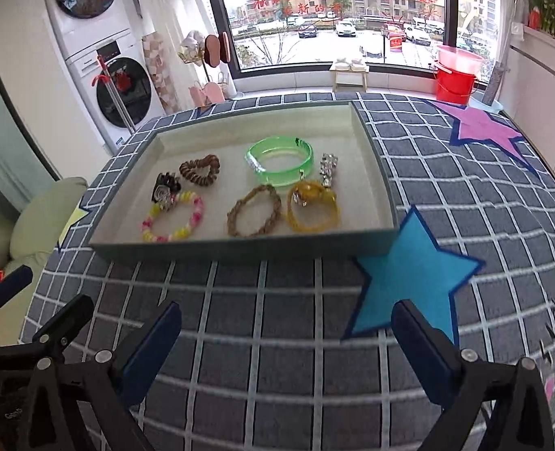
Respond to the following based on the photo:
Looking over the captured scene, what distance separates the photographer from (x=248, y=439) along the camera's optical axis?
0.376 feet

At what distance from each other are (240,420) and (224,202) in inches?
7.61

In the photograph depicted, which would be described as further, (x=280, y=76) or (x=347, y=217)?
(x=280, y=76)

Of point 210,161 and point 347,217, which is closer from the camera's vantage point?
point 347,217

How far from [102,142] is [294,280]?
151.6 cm

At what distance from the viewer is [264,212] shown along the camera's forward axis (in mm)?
228

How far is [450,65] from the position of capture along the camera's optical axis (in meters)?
1.105

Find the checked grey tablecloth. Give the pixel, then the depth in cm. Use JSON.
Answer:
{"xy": [292, 381], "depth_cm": 13.8}

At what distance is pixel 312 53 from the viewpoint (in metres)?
1.600

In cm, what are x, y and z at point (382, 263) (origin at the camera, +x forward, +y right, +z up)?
(17.8, 8.1, -2.9)

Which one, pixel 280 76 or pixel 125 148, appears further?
pixel 280 76

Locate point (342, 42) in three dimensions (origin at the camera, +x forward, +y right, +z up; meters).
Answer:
(1.477, 0.480, 1.395)

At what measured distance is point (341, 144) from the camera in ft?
0.918

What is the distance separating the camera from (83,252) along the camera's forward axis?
0.247m

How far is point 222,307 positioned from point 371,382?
0.391 ft

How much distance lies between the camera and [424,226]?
192 millimetres

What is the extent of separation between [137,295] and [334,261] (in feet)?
0.576

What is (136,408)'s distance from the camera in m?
0.131

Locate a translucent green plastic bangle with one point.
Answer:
(280, 157)
